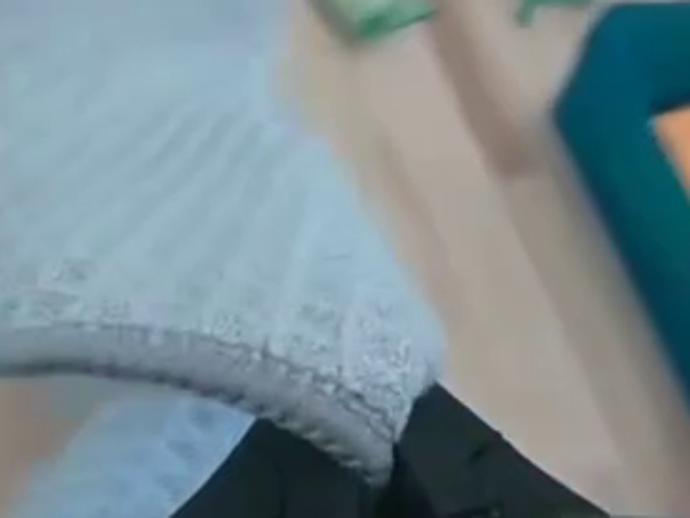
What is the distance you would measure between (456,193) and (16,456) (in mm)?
244

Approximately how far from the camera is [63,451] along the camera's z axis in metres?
0.302

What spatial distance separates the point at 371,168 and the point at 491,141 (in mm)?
75

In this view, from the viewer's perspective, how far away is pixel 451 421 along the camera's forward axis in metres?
0.082

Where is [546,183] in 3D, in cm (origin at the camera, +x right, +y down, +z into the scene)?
(10.4, -4.0, 44.1)

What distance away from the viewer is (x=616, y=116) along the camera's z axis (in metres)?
0.410

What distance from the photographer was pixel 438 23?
0.477m

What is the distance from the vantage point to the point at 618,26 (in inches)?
16.89

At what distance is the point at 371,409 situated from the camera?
0.272 ft

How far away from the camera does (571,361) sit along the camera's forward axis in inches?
15.46

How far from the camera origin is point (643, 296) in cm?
41.7

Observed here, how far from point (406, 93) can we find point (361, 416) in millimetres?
377

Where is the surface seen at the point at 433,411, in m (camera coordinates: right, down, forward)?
(0.009, 0.016, 0.085)

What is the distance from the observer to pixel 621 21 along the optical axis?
1.398 ft

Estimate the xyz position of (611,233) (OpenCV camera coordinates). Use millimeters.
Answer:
(134, -13, 432)
